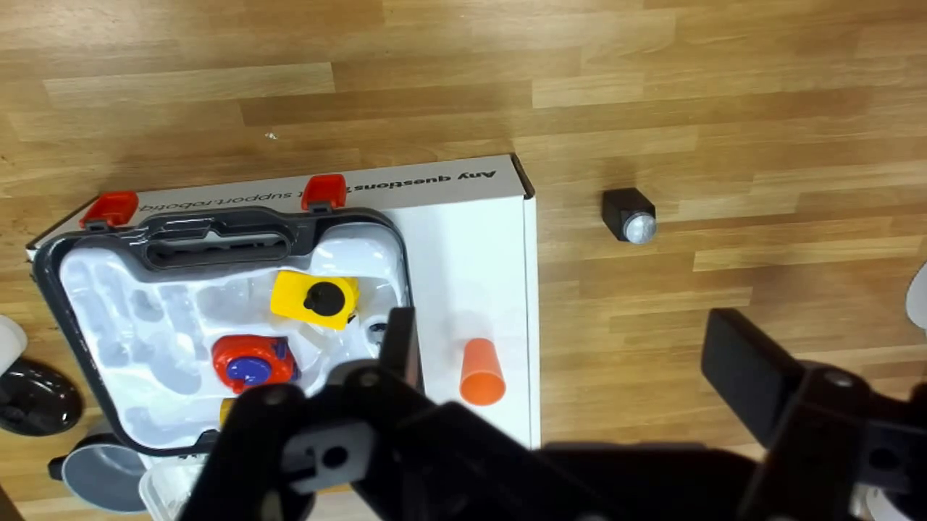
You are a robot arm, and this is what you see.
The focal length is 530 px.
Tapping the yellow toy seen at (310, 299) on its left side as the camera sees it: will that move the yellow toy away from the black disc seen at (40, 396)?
yes

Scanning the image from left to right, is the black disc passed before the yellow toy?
yes

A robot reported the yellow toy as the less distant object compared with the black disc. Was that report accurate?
yes

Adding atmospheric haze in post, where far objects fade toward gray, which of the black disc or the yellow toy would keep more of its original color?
the yellow toy

